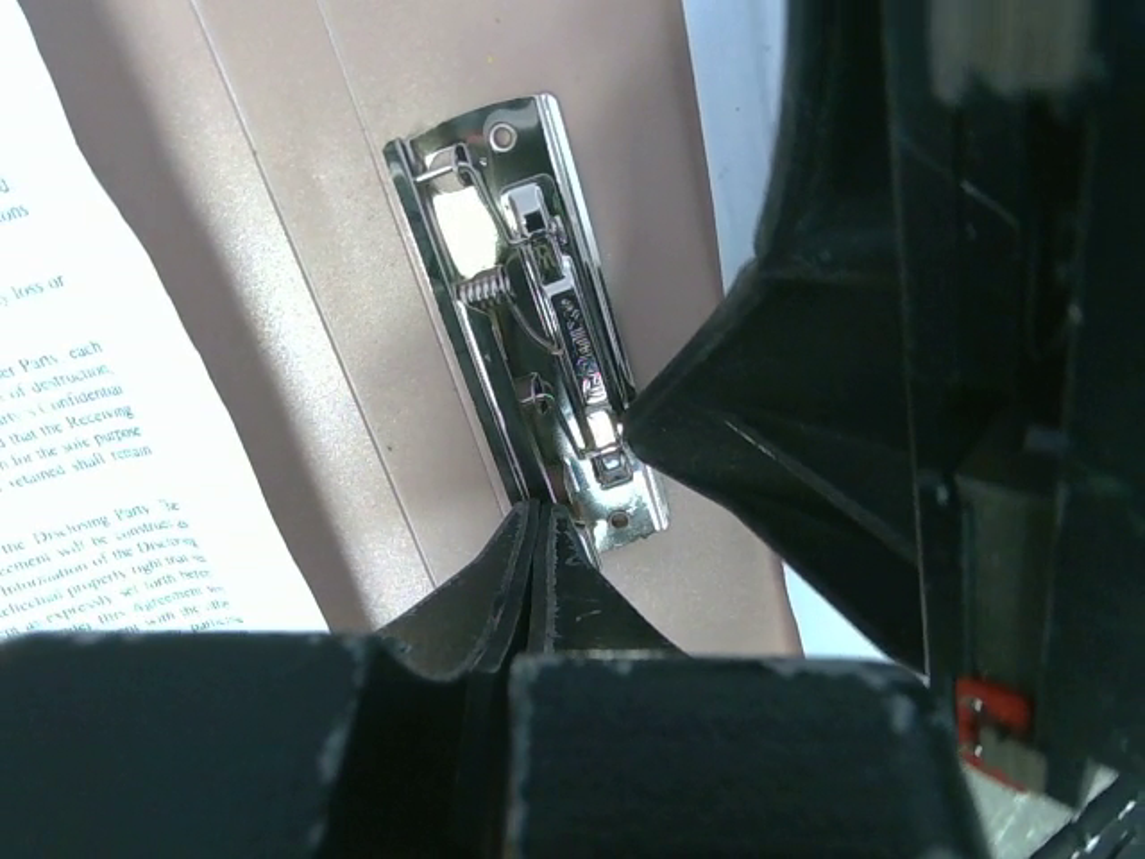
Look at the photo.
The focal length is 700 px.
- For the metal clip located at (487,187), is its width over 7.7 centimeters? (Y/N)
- N
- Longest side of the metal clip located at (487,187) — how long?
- 10 centimeters
